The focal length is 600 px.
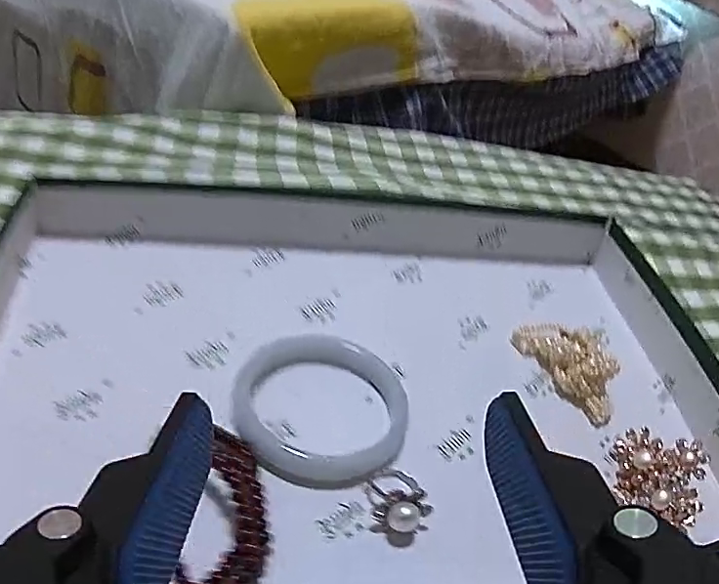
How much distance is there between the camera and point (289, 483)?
0.689 ft

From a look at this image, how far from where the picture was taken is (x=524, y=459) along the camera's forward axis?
0.098 m

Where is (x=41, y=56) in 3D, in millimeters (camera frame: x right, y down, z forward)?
(-387, -282, 618)

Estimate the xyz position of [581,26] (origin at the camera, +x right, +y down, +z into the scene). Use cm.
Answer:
(42.4, -49.7, 100.8)

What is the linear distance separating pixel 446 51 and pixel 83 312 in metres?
0.518

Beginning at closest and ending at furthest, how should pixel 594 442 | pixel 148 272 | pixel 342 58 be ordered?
pixel 594 442 < pixel 148 272 < pixel 342 58

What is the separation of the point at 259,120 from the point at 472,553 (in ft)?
1.154

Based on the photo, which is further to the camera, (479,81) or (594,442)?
(479,81)

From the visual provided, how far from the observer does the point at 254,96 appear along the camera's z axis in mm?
450

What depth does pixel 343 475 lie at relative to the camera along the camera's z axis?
21.3 cm

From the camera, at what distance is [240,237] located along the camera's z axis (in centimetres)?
30.5

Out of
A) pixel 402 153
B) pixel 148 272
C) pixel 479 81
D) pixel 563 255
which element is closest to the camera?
pixel 148 272

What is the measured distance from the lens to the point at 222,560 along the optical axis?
6.98 inches

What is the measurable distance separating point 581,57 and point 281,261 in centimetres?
87.1

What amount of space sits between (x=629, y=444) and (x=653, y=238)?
20.6 cm

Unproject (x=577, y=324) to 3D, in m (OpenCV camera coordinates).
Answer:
(0.118, 0.019, 0.312)

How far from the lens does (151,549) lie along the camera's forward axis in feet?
0.259

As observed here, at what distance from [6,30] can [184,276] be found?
66.4 centimetres

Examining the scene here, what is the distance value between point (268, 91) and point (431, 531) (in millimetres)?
358

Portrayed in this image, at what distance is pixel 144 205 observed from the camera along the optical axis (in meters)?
0.285

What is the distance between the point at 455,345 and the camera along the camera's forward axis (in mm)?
283

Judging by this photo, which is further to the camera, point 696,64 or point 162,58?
point 696,64
